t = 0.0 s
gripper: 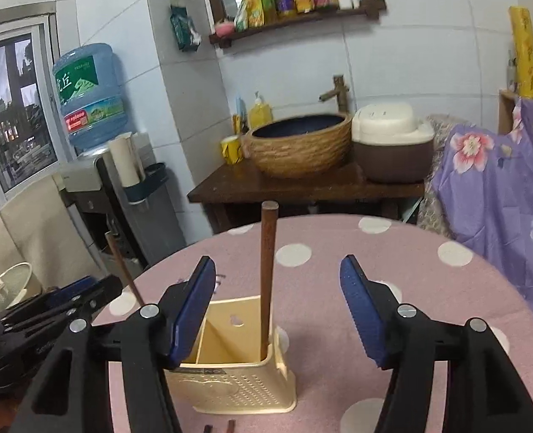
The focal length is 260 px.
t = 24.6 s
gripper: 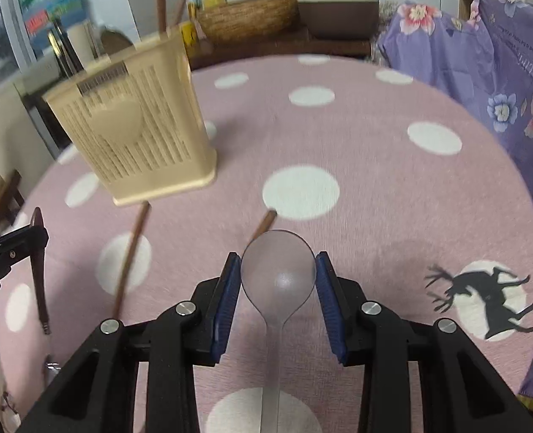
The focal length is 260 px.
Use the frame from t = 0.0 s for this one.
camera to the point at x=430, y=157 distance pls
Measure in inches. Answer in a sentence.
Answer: The distance from the camera to the point at x=430, y=157 is 22.7 inches.
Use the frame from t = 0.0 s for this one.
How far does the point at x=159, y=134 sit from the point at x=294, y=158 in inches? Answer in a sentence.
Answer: The point at x=294, y=158 and the point at x=159, y=134 are 20.9 inches apart.
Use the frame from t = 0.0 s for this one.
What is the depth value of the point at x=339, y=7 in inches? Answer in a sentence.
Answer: The range from the camera to the point at x=339, y=7 is 27.6 inches.
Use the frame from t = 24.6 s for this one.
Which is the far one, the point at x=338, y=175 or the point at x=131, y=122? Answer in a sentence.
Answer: Between the point at x=338, y=175 and the point at x=131, y=122, the greater distance from the camera belongs to the point at x=338, y=175.
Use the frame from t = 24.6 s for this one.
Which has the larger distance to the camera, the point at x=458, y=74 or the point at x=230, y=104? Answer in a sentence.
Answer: Of the point at x=458, y=74 and the point at x=230, y=104, the more remote from the camera is the point at x=458, y=74.
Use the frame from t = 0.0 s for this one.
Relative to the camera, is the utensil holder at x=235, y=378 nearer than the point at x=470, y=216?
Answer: yes
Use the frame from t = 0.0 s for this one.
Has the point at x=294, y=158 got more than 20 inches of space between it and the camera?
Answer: yes
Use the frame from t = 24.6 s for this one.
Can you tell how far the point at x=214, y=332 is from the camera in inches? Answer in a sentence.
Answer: The camera sees the point at x=214, y=332 at a depth of 2.8 inches.
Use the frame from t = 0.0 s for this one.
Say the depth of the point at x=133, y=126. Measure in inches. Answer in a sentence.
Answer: The point at x=133, y=126 is at a depth of 36.2 inches.
